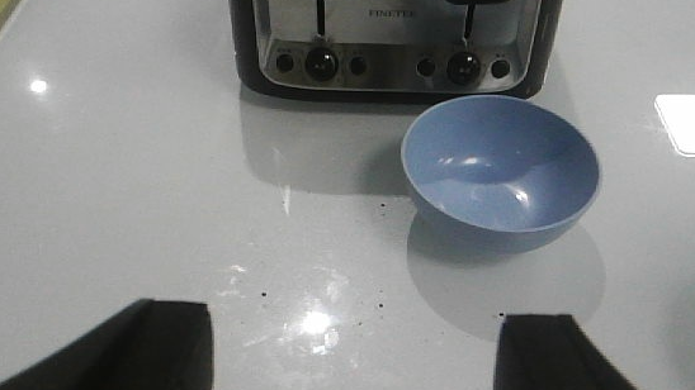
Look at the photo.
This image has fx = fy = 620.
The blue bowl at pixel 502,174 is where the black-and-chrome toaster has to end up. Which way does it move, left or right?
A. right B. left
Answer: A
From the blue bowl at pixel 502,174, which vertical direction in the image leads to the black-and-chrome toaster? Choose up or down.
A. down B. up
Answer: B
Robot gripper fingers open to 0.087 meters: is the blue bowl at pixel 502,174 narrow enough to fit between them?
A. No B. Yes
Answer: A
